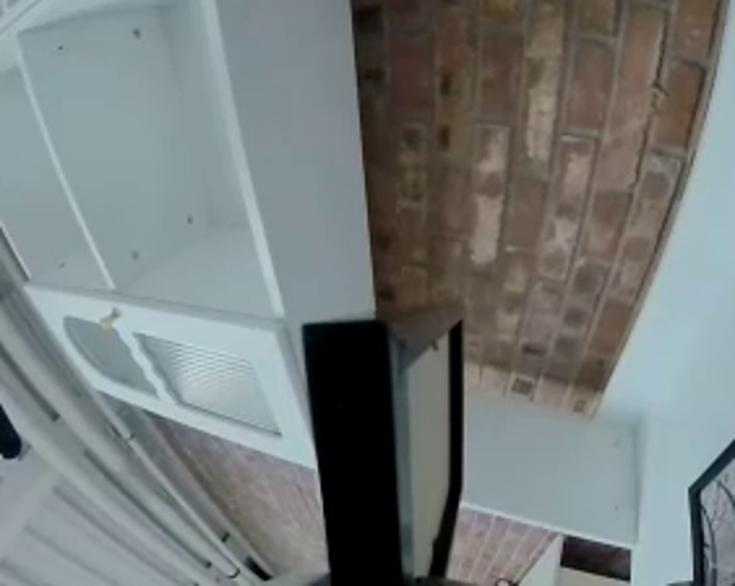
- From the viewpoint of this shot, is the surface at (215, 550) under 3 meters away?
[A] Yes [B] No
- [A] Yes
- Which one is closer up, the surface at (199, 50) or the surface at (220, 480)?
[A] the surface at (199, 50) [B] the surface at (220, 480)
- [A] the surface at (199, 50)
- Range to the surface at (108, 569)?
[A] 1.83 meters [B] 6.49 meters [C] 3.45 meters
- [A] 1.83 meters
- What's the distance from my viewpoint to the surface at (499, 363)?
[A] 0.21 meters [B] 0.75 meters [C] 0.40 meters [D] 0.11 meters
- [B] 0.75 meters
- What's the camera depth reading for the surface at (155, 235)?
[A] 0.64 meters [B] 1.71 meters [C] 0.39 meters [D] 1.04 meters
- [A] 0.64 meters
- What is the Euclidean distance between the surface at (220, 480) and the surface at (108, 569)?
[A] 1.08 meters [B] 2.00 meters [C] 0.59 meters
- [A] 1.08 meters
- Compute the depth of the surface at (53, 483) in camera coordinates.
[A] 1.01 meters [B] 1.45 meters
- [B] 1.45 meters
